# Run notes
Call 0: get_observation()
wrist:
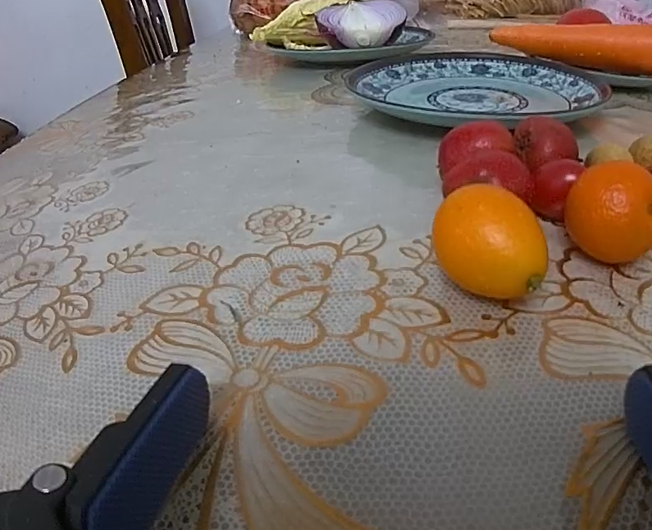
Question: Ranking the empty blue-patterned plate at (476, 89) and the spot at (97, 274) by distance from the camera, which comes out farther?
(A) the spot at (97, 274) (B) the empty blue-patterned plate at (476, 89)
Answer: B

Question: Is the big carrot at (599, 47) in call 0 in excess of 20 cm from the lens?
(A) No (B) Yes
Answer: B

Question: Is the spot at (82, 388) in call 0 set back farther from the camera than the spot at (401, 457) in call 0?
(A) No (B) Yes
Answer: B

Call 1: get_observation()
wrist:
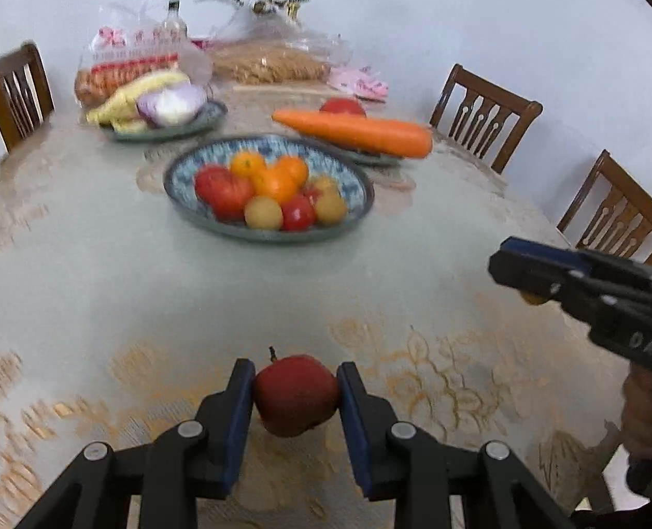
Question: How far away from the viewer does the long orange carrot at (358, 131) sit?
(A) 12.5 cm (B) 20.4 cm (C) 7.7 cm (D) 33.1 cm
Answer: D

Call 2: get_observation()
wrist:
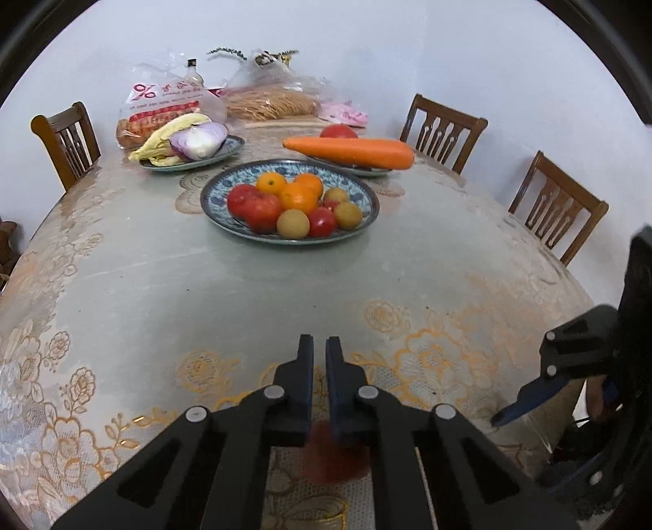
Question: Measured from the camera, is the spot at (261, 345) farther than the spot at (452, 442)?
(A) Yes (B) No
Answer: A

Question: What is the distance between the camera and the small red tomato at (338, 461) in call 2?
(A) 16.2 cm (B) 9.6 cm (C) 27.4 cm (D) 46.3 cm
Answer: B

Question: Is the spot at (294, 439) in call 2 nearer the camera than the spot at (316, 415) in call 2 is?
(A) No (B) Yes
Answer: B

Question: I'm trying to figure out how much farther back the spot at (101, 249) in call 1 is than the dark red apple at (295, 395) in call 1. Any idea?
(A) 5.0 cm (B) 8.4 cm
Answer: B

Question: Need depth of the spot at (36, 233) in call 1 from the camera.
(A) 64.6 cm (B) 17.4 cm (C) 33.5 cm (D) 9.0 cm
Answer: B

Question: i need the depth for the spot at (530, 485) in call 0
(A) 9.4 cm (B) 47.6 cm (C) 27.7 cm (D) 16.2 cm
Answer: A

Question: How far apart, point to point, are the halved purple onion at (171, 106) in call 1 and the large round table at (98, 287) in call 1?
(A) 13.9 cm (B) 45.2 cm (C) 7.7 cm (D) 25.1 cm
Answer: D

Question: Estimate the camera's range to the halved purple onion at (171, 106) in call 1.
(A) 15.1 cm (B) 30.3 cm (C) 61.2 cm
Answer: B

